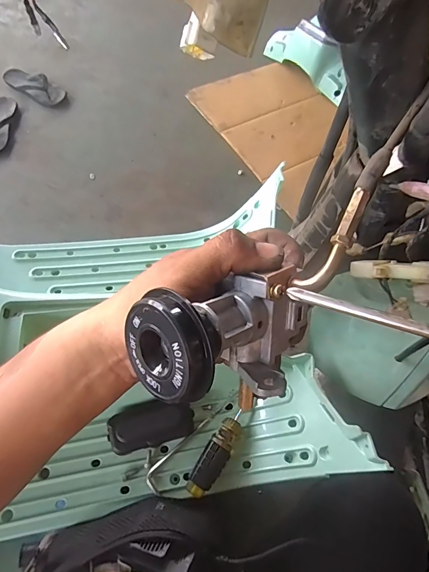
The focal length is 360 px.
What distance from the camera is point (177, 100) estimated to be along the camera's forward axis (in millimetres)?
1282

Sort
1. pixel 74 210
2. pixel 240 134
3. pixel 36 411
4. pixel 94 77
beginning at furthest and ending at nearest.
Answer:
pixel 94 77 > pixel 240 134 > pixel 74 210 > pixel 36 411

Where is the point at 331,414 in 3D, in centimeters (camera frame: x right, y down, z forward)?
(13.3, 14.6, 41.3)

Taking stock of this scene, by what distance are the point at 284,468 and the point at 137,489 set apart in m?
0.183

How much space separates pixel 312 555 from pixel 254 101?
1.279 metres

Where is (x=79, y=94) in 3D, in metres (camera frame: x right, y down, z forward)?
(-0.479, -0.682, 1.298)

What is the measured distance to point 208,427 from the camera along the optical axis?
0.485 metres

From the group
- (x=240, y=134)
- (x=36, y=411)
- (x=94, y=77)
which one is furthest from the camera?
(x=94, y=77)

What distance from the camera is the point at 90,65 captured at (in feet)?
4.403

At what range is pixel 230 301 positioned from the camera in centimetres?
19.5

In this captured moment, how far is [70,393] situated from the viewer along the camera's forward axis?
227 millimetres

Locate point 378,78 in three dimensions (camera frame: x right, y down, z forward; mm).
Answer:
(84, -107, 187)

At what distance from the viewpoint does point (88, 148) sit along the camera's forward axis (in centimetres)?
116.7

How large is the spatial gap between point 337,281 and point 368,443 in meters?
0.175

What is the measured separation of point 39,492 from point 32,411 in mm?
297

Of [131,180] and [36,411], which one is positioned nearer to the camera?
[36,411]

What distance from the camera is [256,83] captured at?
1296 millimetres

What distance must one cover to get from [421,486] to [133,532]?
2.029ft

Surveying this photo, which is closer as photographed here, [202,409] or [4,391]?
[4,391]

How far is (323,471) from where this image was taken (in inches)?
16.06

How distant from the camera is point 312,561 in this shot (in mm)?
447

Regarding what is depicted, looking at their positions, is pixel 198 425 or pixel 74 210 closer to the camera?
pixel 198 425

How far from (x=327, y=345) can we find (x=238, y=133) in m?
0.948
